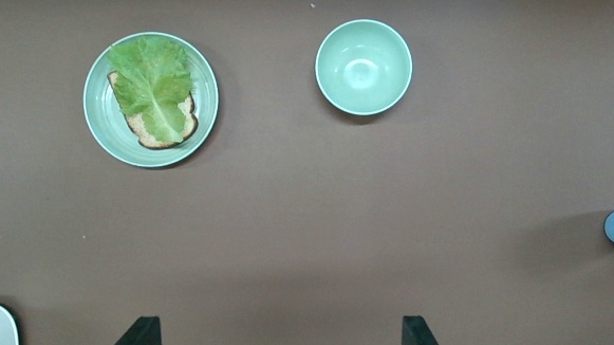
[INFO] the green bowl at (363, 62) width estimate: 0.13 meters.
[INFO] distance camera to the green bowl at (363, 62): 0.61 meters.
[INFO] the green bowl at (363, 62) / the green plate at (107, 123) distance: 0.39 meters.
